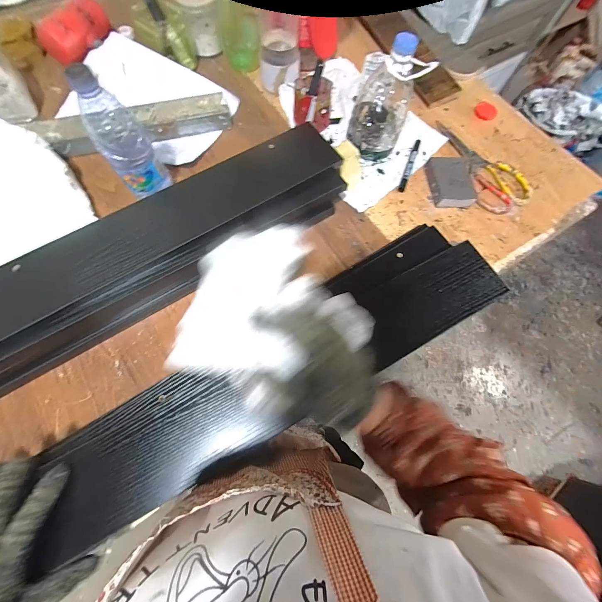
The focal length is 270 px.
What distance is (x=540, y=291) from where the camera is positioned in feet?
4.503

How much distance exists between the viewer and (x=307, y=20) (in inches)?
20.31

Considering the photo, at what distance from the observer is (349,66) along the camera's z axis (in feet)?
1.978

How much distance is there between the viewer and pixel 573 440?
3.754 ft

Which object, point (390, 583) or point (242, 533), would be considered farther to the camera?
point (242, 533)

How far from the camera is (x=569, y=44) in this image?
1.755 meters

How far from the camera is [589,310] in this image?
1.338 metres

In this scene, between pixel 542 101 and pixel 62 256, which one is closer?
pixel 62 256

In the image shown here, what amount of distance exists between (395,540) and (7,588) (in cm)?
35.1

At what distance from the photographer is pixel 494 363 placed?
124.8cm

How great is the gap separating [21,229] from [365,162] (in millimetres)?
613

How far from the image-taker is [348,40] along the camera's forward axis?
2.125ft

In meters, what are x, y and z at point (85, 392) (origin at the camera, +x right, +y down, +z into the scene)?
(-0.304, 0.129, 0.379)

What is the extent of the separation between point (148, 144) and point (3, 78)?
0.994 ft

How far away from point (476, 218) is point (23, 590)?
30.13 inches

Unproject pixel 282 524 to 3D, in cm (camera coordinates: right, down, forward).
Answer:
(-1.3, 16.1, 19.4)

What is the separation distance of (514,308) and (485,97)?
1.106m

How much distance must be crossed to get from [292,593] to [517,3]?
1.714 m

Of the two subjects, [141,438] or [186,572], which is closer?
[186,572]

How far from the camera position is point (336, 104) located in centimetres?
57.0

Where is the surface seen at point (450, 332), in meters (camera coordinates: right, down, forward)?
(0.717, 0.152, 1.291)

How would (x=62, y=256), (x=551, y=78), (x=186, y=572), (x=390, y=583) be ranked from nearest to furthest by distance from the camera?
1. (x=390, y=583)
2. (x=186, y=572)
3. (x=62, y=256)
4. (x=551, y=78)

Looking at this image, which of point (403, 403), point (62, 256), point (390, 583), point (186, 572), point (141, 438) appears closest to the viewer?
point (390, 583)
